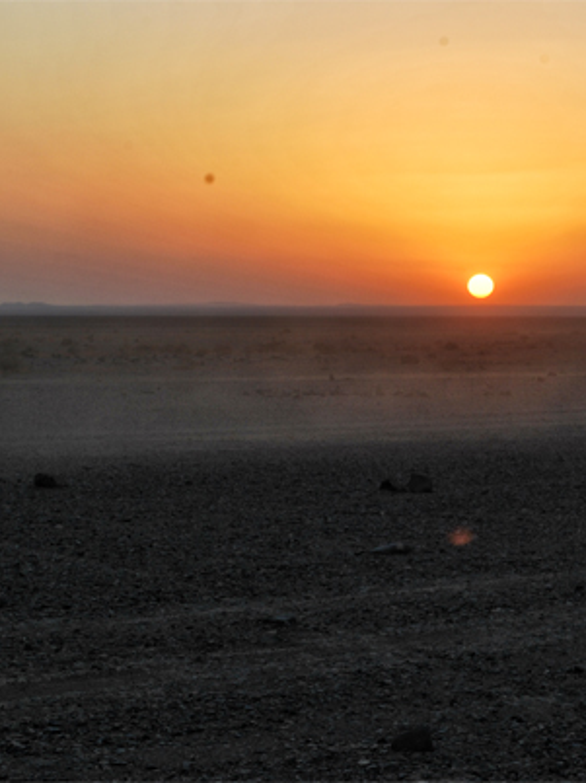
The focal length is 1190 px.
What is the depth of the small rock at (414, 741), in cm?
570.3
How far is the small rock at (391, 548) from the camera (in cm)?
1032.0
